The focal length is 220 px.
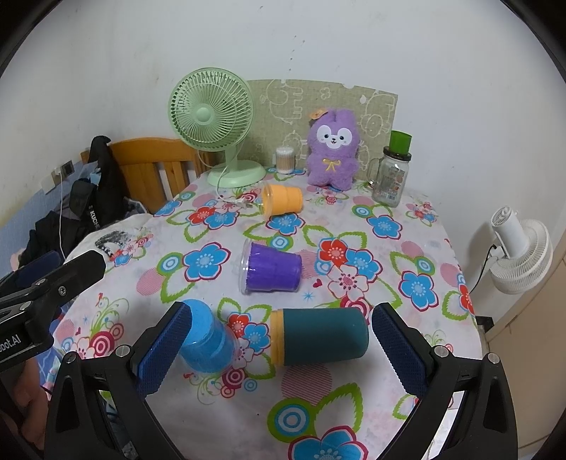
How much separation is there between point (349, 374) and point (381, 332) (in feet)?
0.550

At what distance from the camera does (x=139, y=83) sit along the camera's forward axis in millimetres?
545

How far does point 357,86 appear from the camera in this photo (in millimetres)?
453

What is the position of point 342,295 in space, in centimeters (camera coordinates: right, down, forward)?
(9.0, 8.0, 30.9)

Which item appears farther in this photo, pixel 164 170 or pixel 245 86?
pixel 164 170

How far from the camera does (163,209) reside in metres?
0.494

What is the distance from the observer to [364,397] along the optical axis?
7.56 inches

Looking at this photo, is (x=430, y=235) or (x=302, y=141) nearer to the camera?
(x=430, y=235)

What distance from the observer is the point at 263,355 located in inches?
9.50

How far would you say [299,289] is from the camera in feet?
1.043

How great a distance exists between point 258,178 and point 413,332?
0.580 m

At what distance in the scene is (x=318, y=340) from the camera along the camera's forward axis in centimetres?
20.5

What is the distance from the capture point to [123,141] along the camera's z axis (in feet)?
2.321

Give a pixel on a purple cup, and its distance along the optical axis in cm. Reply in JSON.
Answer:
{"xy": [271, 267], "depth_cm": 27.9}

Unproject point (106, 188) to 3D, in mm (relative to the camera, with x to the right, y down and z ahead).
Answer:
(-770, -235, 709)

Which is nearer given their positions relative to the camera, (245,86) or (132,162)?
(245,86)

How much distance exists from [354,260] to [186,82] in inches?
20.66

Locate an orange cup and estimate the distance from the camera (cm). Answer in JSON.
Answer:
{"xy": [283, 200], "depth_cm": 42.3}

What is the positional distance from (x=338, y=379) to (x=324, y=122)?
0.557 meters
